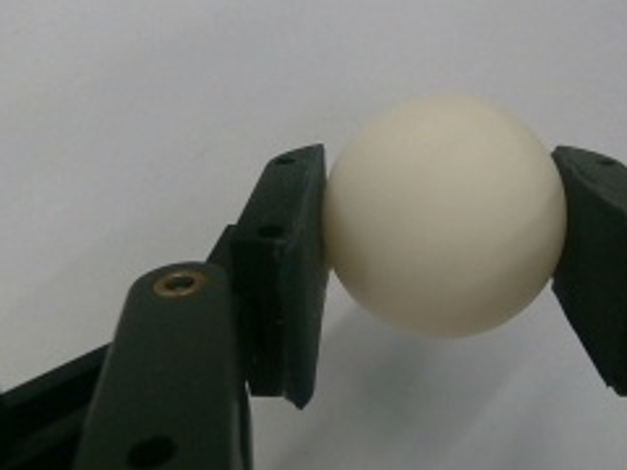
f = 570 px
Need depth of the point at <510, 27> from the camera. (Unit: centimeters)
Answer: Around 18.2 cm.
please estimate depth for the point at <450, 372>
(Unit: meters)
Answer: It's roughly 0.136 m from the lens.
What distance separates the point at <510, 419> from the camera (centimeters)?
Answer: 13.1 cm or so.
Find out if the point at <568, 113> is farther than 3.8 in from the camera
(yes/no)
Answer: yes
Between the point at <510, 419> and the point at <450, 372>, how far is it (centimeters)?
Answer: Roughly 1.8 cm.
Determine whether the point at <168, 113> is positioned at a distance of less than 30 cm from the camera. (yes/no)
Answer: yes
